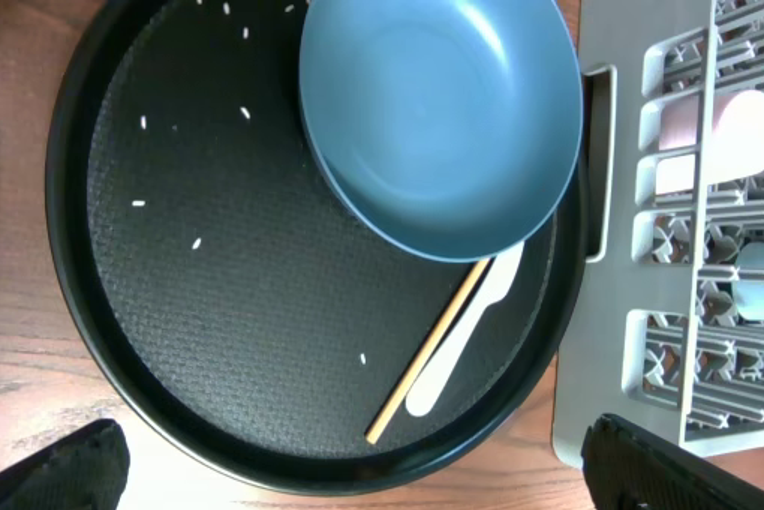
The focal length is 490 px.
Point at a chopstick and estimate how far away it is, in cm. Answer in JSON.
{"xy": [408, 380], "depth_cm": 33.3}
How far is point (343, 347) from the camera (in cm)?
31.5
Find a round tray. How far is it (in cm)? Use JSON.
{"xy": [255, 312], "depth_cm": 29.0}
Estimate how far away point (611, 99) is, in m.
0.368
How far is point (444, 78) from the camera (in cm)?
33.9
